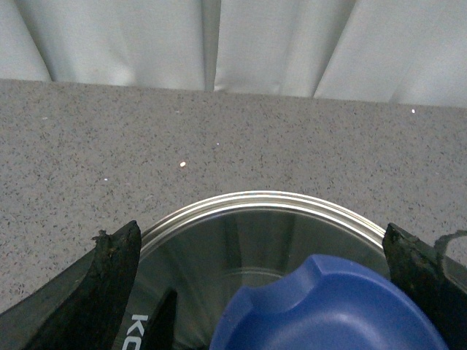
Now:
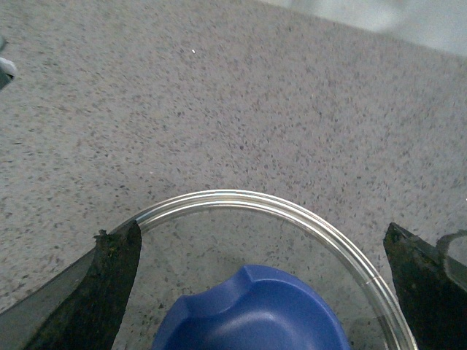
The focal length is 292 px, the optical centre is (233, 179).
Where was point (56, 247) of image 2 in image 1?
out of view
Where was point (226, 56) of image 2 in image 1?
out of view
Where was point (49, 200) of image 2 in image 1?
out of view
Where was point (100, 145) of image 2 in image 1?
out of view
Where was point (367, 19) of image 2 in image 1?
[112, 77]
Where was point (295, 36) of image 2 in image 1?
[40, 106]
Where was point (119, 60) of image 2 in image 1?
out of view
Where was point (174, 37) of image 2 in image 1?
out of view
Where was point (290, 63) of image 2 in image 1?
[25, 135]
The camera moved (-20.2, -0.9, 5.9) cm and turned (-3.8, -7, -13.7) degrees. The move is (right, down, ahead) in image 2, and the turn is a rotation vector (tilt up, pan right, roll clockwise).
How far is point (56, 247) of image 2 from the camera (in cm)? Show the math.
Match in image 1: out of view, so can't triangulate
Depth by eye ≈ 14.4 cm
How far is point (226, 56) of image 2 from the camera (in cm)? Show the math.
Match in image 1: out of view, so can't triangulate
Depth by eye ≈ 24.2 cm
